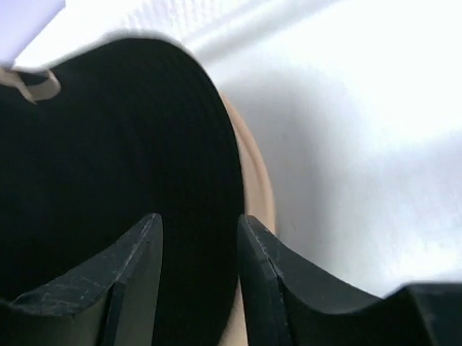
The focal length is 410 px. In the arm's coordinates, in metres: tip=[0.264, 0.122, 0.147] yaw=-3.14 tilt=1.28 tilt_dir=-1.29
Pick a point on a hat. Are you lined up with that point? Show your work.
Hat: at (3, 185)
Spot straight below the gripper: (357, 250)
Error right in the image ≈ -0.077 m
Error up in the image ≈ 0.017 m
Image right, in the arm's axes = (cos(yaw), sin(yaw)) = (cos(-3.14), sin(-3.14)) = (-1.000, -0.002)
Image up, in the arm's axes = (-sin(yaw), cos(yaw)) = (0.002, -1.000)
Move = error right × image right + error up × image up = -0.077 × (-1.000, -0.002) + 0.017 × (0.002, -1.000) = (0.077, -0.017) m
Goal = tip + move = (0.264, 0.122) + (0.077, -0.017) = (0.341, 0.105) m
Length of the move = √(0.077² + (-0.017)²) = 0.079 m
Lined up (within 0.02 m)? 0.079 ≥ 0.02, so no
